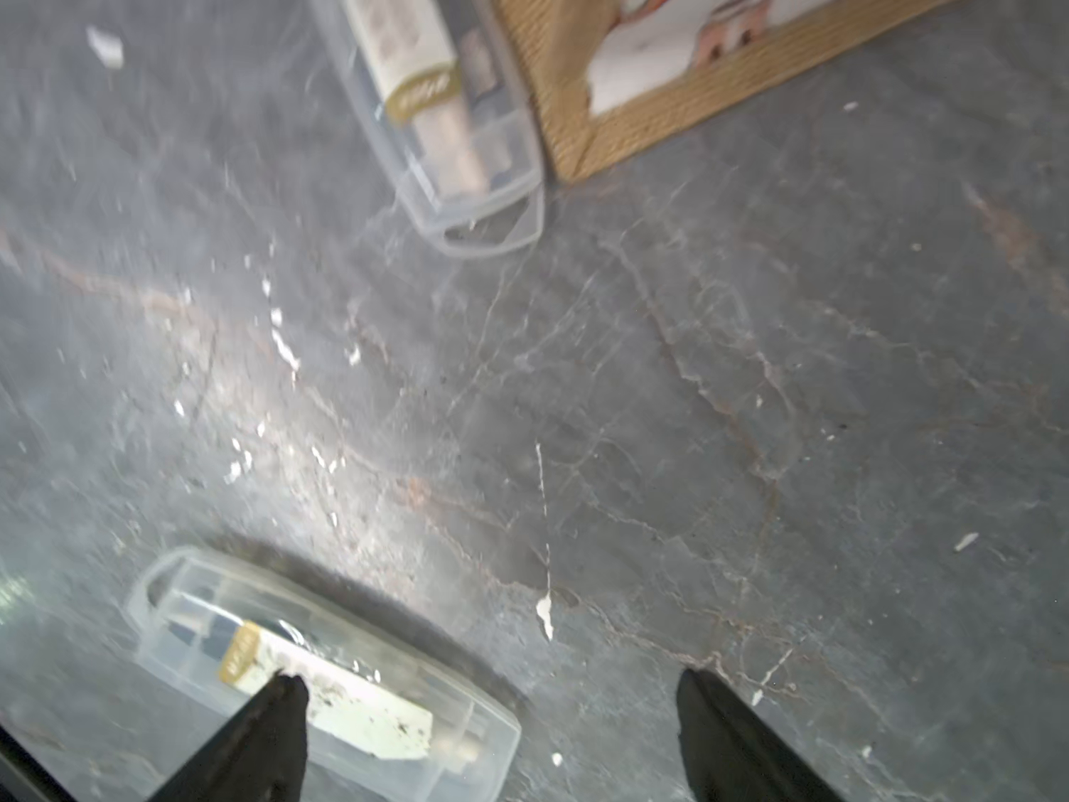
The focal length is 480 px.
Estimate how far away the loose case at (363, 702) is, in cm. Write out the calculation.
Physical size ≈ 14.7 cm
Endpoints: (135, 586), (505, 775)
Apparent size = √((505 − 135)² + (775 − 586)²) = 415 px
Distance from the camera = focal length × physical size ÷ apparent size = 480 × 14.7 ÷ 415 = 17.0 cm
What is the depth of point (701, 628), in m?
0.174
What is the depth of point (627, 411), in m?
0.163
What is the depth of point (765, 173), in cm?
15.1
